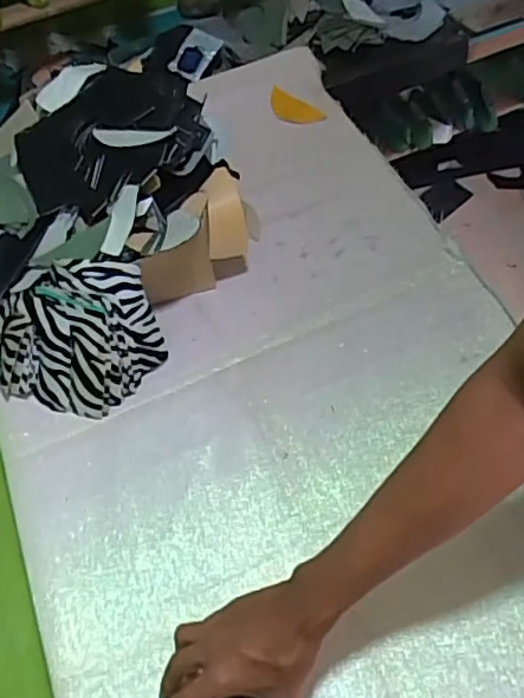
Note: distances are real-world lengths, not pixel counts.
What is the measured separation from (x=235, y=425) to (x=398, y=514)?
0.966 ft

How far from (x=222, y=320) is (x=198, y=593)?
0.313m

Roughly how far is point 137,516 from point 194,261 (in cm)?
29.4

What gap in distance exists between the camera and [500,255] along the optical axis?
1.683 meters

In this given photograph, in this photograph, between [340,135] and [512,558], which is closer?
[512,558]

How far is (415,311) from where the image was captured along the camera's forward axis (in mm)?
822

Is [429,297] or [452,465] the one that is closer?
[452,465]

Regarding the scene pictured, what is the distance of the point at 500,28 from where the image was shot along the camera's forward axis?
1253mm

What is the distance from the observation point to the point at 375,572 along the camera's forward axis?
524 millimetres

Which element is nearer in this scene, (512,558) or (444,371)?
(512,558)

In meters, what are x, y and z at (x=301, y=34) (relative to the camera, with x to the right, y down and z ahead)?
(0.075, -0.605, 1.252)

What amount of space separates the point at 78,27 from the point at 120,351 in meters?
0.876

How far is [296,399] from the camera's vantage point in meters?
0.775

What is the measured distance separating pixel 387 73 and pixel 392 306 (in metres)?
0.632

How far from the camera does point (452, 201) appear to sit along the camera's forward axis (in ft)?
6.122

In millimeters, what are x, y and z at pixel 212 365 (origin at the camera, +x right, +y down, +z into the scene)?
(-59, 19, 806)

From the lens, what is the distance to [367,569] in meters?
0.522

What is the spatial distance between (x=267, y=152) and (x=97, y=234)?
1.049 feet

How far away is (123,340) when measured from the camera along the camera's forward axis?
2.492 ft

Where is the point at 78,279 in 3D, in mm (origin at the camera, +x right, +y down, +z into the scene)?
(-201, -77, 736)

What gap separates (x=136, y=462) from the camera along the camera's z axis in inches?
29.45

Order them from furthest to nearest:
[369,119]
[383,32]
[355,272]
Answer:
[369,119], [383,32], [355,272]

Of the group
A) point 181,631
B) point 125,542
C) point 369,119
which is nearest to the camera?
point 181,631
